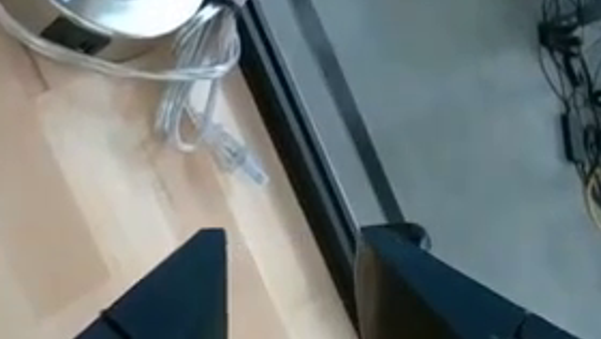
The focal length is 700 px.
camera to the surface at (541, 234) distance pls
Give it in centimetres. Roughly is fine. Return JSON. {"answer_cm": 239}
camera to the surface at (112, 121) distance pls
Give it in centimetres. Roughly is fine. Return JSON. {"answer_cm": 36}
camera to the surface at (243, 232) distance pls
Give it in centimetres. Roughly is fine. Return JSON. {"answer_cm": 41}
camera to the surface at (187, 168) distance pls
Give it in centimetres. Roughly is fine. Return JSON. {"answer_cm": 39}
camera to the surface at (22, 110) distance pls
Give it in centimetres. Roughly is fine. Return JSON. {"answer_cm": 32}
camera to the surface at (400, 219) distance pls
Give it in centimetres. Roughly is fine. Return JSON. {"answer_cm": 189}
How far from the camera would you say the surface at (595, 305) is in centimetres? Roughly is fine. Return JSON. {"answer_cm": 255}
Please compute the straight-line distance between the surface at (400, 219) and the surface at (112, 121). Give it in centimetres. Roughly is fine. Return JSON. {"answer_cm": 158}
